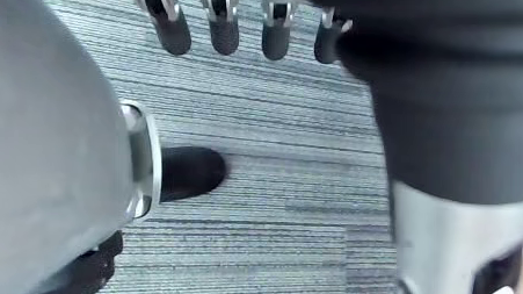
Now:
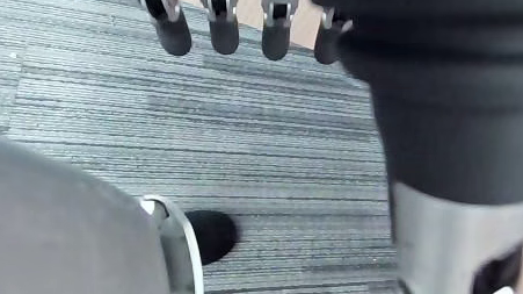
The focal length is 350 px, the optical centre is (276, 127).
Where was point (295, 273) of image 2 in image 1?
[278, 211]
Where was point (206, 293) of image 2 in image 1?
[195, 220]
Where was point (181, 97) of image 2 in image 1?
hidden
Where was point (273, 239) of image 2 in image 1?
[260, 179]
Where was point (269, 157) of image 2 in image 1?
[262, 102]
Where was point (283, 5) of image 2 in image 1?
on the gripper
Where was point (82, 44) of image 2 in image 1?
out of view
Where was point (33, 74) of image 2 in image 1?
hidden
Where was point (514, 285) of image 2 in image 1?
on the gripper
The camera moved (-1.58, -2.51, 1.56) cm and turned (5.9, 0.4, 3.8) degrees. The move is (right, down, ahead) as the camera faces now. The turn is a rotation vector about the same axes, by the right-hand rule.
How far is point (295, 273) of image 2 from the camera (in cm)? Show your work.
In image 1: (278, 211)
Lens distortion: small
With the camera's turn undone = (278, 211) rotated by (-5.9, -0.4, -3.8) degrees = (283, 250)
Shift in y = 250 - 273 = -23 px
Pixels from centre = 250 - 127 = 123 px
Depth = (focal length × move down - pixels from centre × move ahead) / shift = (350 × (-2.51) - 123 × 1.56) / (-23) = (-878.5 - 191.88) / (-23) = -1070.38 / (-23) = 46.5 cm
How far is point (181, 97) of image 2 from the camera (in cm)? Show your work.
In image 1: hidden, so can't triangulate
Depth ≈ 48.7 cm
